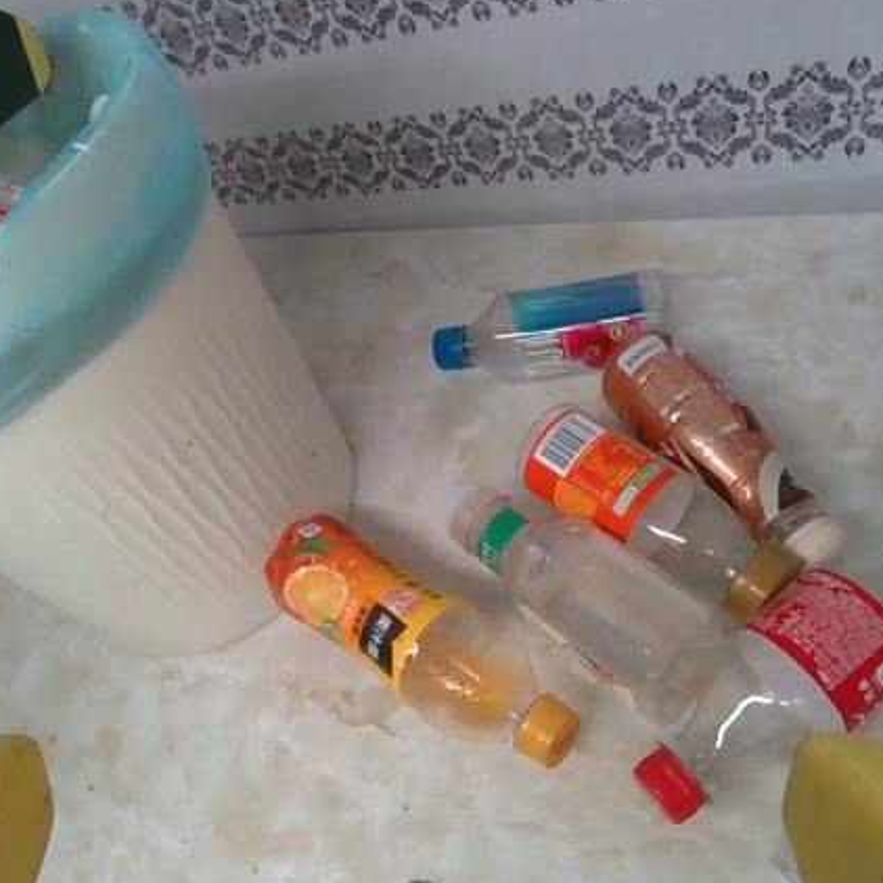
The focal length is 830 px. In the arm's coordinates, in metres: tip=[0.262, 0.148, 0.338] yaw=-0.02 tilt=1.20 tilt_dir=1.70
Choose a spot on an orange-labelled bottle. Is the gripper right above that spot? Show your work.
Orange-labelled bottle: pixel (622, 488)
Where the gripper would land: below the picture
Gap right in the picture: about 0.020 m
Gap up in the picture: about 0.241 m
Picture right, in the arm's axes = (cos(yaw), sin(yaw)) = (cos(-0.02), sin(-0.02)) = (1.000, -0.020)
Picture up, in the arm's axes = (-sin(yaw), cos(yaw)) = (0.020, 1.000)
Move = gap right * picture right + gap up * picture up = 0.020 * (1.000, -0.020) + 0.241 * (0.020, 1.000) = (0.025, 0.241) m
New position = tip + move = (0.262, 0.148) + (0.025, 0.241) = (0.287, 0.389) m
Length of the move = sqrt(0.025^2 + 0.241^2) = 0.242 m
Lined up (within 0.02 m)? 0.242 >= 0.02, so no
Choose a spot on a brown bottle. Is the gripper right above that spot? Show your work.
Brown bottle: pixel (706, 425)
Where the gripper would land: below the picture
Gap right in the picture: about 0.071 m
Gap up in the picture: about 0.274 m
Picture right, in the arm's axes = (cos(yaw), sin(yaw)) = (cos(-0.02), sin(-0.02)) = (1.000, -0.020)
Picture up, in the arm's axes = (-sin(yaw), cos(yaw)) = (0.020, 1.000)
Move = gap right * picture right + gap up * picture up = 0.071 * (1.000, -0.020) + 0.274 * (0.020, 1.000) = (0.076, 0.273) m
New position = tip + move = (0.262, 0.148) + (0.076, 0.273) = (0.338, 0.421) m
Length of the move = sqrt(0.076^2 + 0.273^2) = 0.283 m
Lined up (within 0.02 m)? 0.283 >= 0.02, so no
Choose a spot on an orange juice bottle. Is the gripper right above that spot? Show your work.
Orange juice bottle: pixel (423, 632)
Where the gripper would land: below the picture
Gap right in the picture: about -0.091 m
Gap up in the picture: about 0.177 m
Picture right, in the arm's axes = (cos(yaw), sin(yaw)) = (cos(-0.02), sin(-0.02)) = (1.000, -0.020)
Picture up, in the arm's axes = (-sin(yaw), cos(yaw)) = (0.020, 1.000)
Move = gap right * picture right + gap up * picture up = -0.091 * (1.000, -0.020) + 0.177 * (0.020, 1.000) = (-0.087, 0.179) m
New position = tip + move = (0.262, 0.148) + (-0.087, 0.179) = (0.175, 0.327) m
Length of the move = sqrt((-0.087)^2 + 0.179^2) = 0.199 m
Lined up (within 0.02 m)? 0.199 >= 0.02, so no
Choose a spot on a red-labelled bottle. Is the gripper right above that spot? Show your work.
Red-labelled bottle: pixel (800, 668)
Where the gripper would land: below the picture
Gap right in the picture: about 0.075 m
Gap up in the picture: about 0.127 m
Picture right, in the arm's axes = (cos(yaw), sin(yaw)) = (cos(-0.02), sin(-0.02)) = (1.000, -0.020)
Picture up, in the arm's axes = (-sin(yaw), cos(yaw)) = (0.020, 1.000)
Move = gap right * picture right + gap up * picture up = 0.075 * (1.000, -0.020) + 0.127 * (0.020, 1.000) = (0.078, 0.126) m
New position = tip + move = (0.262, 0.148) + (0.078, 0.126) = (0.340, 0.274) m
Length of the move = sqrt(0.078^2 + 0.126^2) = 0.148 m
Lined up (within 0.02 m)? 0.148 >= 0.02, so no
